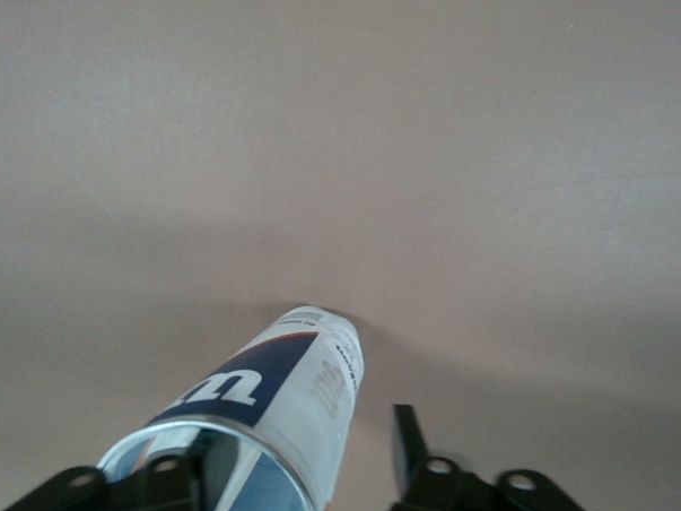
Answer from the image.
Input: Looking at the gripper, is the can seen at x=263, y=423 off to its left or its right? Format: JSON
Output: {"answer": "left"}
